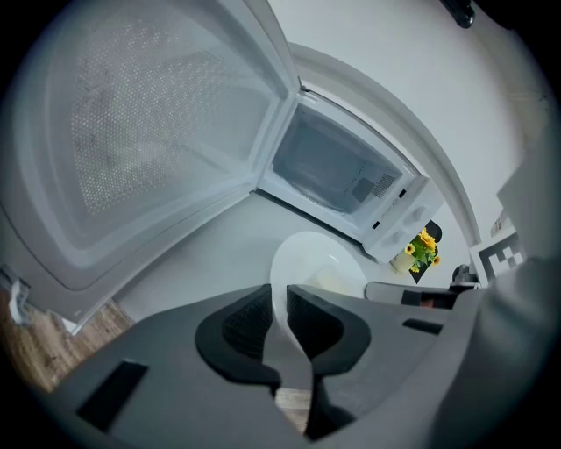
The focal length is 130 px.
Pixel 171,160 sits 8.7 centimetres from the camera.
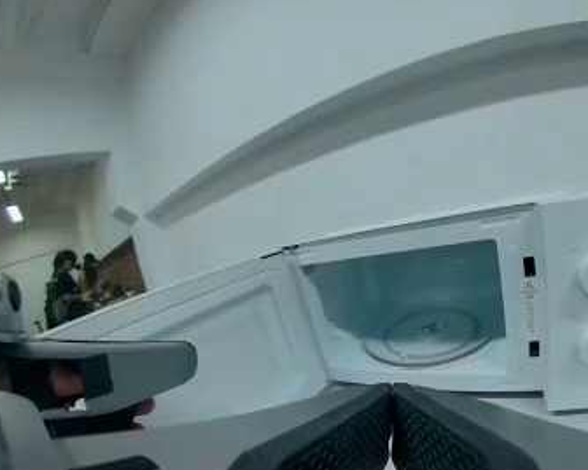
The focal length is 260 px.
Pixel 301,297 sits 41.0 centimetres from the camera.
